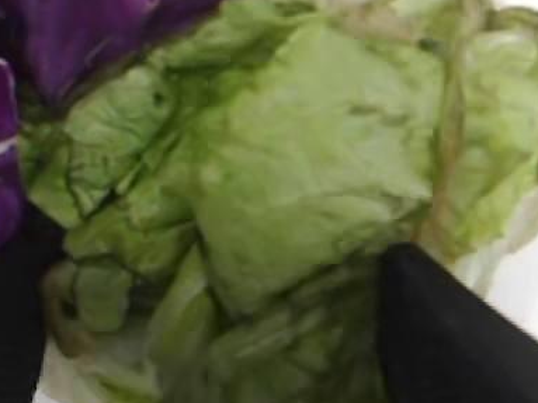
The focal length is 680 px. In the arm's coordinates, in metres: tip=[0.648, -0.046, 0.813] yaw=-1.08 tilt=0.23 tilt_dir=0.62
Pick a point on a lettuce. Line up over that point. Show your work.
Lettuce: at (292, 157)
Spot straight below the gripper: (210, 297)
Offset right in the picture ≈ 0.012 m
Offset up in the picture ≈ 0.027 m
Picture right, in the arm's axes = (cos(yaw), sin(yaw)) = (cos(-1.08), sin(-1.08)) = (0.471, -0.882)
Picture up, in the arm's axes = (-sin(yaw), cos(yaw)) = (0.882, 0.471)
Move = offset right × picture right + offset up × picture up = 0.012 × (0.471, -0.882) + 0.027 × (0.882, 0.471) = (0.029, 0.002) m
Target = tip + move = (0.648, -0.046) + (0.029, 0.002) = (0.677, -0.044) m
Length of the move = √(0.029² + 0.002²) = 0.029 m
Lined up before the move (within 0.02 m)? 0.029 ≥ 0.02, so no
